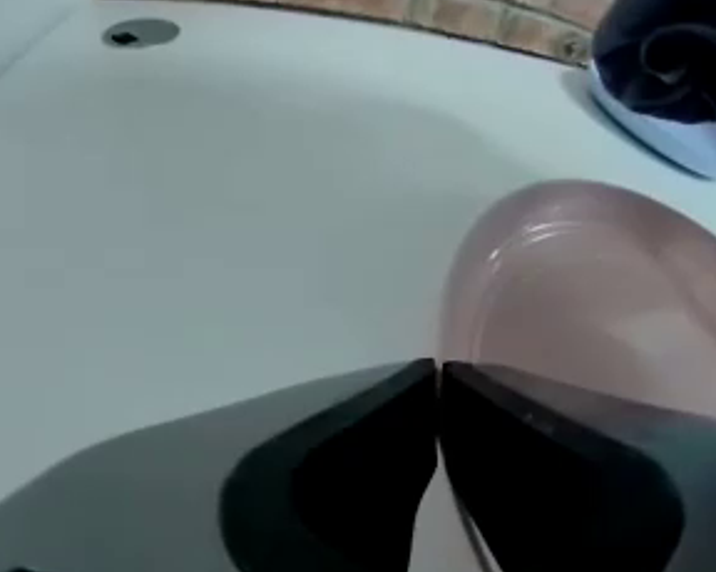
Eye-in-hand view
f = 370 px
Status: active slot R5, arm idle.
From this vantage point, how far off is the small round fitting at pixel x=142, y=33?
As far as I can tell, the small round fitting at pixel x=142, y=33 is 0.26 metres from the camera.

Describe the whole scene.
A white table fills most of the view, with a pink dish on the right and a dark rolled-looking item on a pale, rounded base at the upper right. A round grey fitting is set into the table at the upper left, and a brick-patterned surface shows beyond the table's edge. Two black gripper fingers reach in from the bottom.

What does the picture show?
A dark two-fingered gripper points over a white tabletop with a shallow pink dish on it.

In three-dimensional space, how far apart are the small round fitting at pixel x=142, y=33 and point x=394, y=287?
As the crow flies, the small round fitting at pixel x=142, y=33 to point x=394, y=287 is 0.30 metres.

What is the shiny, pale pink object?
It is a shallow dish or plate.

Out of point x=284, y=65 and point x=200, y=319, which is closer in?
In the comparison between point x=284, y=65 and point x=200, y=319, the closer to the camera is point x=200, y=319.

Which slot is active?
Slot R5.

